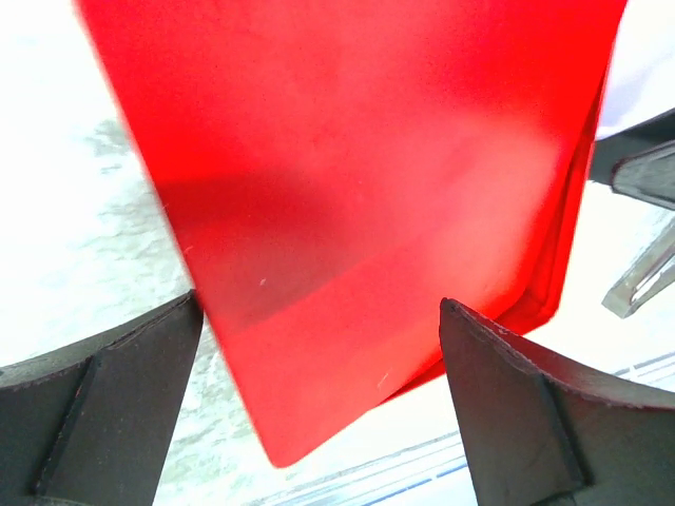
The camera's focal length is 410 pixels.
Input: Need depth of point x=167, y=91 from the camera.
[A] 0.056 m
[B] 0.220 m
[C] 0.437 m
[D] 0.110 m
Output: [D] 0.110 m
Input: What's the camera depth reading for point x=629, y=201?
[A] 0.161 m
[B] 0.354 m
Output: [B] 0.354 m
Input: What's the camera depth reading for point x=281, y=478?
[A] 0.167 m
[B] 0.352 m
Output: [B] 0.352 m
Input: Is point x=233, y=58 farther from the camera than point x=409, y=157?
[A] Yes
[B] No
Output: [B] No
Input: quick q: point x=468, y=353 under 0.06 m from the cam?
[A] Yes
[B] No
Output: [B] No
